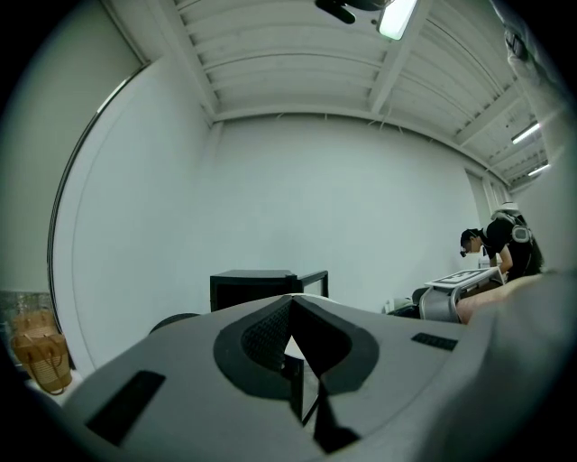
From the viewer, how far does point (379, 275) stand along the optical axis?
107.5cm

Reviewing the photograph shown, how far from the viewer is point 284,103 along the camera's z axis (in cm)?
119.8

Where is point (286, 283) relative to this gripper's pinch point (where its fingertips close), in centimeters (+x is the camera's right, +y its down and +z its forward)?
(-2.6, 18.0, 44.8)

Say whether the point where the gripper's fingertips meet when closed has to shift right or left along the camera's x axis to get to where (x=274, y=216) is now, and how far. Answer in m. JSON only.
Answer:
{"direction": "left", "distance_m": 0.146}

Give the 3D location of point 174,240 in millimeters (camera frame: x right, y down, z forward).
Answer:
(-949, 92, 916)

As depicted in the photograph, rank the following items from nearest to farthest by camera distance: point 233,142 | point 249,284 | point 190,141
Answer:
point 249,284 → point 190,141 → point 233,142

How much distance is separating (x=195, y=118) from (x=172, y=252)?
4.437 feet

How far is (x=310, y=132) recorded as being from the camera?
4.361ft

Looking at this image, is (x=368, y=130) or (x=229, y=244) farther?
(x=368, y=130)

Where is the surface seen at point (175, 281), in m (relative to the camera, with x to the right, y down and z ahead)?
(-0.926, 0.425, 0.863)

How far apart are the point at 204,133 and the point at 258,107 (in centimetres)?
67.6

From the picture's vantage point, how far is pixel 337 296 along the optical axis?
105.0 cm

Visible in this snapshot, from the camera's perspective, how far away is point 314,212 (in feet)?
3.86

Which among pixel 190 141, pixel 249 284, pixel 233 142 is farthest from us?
pixel 233 142

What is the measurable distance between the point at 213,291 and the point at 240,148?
4.597 feet

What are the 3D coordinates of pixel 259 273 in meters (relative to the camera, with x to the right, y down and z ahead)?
(-0.159, 0.228, 0.665)

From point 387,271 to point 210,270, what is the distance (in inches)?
63.30

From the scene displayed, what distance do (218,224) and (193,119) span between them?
1.15 meters

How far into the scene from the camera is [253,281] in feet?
1.79

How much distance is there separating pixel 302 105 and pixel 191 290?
7.148ft

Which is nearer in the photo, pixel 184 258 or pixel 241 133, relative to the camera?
pixel 184 258

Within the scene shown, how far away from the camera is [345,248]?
1.12 m

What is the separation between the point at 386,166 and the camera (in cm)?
126.5

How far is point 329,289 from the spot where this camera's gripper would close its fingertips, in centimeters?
109.9

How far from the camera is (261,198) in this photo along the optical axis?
3.919 ft

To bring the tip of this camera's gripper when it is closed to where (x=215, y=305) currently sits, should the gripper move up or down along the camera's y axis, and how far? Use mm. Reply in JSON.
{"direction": "down", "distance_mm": 277}
